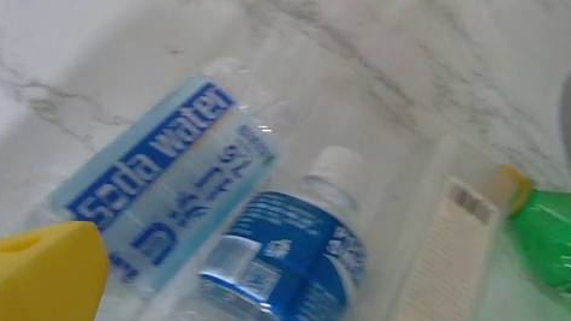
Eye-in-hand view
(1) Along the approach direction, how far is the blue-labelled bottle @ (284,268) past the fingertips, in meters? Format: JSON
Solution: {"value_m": 0.061}
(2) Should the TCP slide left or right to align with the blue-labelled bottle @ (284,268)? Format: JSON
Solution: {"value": "left"}
